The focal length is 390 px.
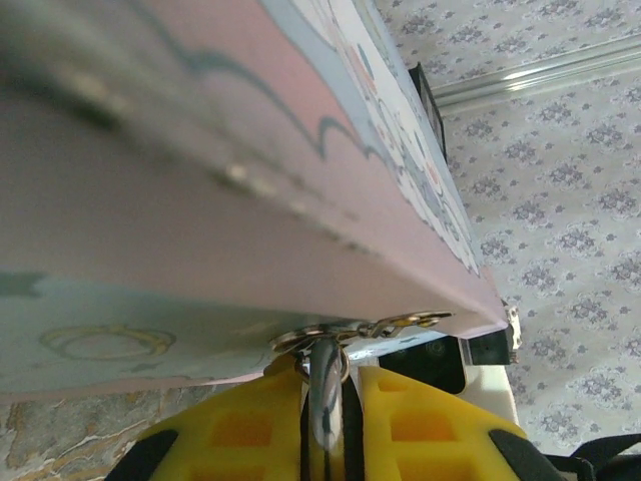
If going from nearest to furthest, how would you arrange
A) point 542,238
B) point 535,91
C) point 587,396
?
point 587,396 < point 542,238 < point 535,91

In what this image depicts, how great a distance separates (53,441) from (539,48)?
2.639ft

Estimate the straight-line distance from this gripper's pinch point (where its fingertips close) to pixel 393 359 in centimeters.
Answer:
10.5

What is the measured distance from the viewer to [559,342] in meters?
0.63

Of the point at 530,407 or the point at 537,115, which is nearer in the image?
the point at 530,407

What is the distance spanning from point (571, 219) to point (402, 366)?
1.998ft

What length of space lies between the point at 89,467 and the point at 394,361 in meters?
0.13

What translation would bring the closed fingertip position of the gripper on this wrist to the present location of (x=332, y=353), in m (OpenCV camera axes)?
(0.000, -0.015, -0.023)

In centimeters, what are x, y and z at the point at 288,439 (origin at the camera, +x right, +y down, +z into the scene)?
(-0.6, 3.1, 6.1)

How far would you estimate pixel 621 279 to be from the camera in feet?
2.00

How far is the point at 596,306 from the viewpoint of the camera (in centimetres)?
61.9

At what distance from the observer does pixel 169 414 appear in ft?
0.45

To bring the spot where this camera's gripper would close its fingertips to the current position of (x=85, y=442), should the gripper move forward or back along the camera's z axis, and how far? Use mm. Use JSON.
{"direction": "forward", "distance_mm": 18}

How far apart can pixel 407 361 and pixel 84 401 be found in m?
0.13

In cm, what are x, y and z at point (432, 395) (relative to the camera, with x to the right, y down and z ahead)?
(2.0, 2.9, 7.4)

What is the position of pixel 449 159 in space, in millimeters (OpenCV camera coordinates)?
(241, -158, 765)

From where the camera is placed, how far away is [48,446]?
0.10 meters

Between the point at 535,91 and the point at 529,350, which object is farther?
the point at 535,91

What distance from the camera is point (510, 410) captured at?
0.556ft

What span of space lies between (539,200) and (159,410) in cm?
70.9

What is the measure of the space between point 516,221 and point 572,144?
162mm

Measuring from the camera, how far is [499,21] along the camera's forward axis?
0.60m

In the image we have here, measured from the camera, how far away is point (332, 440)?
0.198ft

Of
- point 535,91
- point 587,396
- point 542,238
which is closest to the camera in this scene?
point 587,396

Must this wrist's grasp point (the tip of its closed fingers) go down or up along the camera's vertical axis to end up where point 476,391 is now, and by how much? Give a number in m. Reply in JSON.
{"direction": "down", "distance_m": 0.032}

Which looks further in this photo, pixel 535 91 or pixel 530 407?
pixel 535 91

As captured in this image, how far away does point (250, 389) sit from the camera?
0.08 metres
